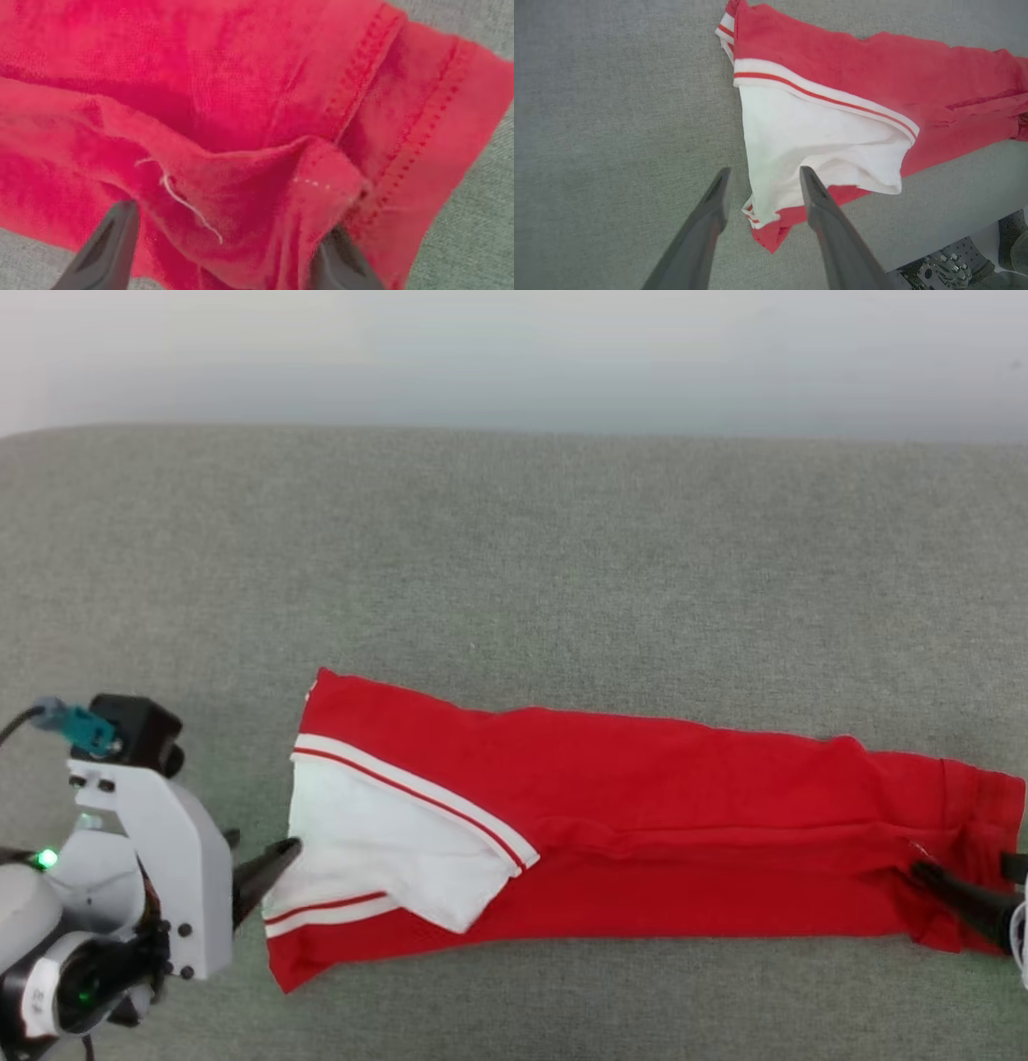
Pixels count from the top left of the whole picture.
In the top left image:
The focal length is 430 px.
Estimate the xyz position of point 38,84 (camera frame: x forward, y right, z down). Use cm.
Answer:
(13.8, -7.4, -2.0)

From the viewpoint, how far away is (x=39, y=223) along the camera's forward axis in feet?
0.488

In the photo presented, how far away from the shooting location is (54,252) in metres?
0.153

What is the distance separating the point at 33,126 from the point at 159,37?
0.055 metres

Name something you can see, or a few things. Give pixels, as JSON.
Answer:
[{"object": "bunched hem", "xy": [405, 89]}]

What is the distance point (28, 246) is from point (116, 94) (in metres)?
0.073

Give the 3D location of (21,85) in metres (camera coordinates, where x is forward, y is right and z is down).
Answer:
(0.138, -0.080, -0.020)

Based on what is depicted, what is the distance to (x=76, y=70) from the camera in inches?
5.50

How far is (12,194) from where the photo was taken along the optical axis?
151 millimetres

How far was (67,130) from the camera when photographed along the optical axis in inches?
5.47

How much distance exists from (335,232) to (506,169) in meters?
0.064

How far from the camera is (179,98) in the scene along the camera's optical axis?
12.8 cm

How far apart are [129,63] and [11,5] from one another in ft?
0.180

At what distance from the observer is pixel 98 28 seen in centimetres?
13.8

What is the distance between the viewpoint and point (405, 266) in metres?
0.117
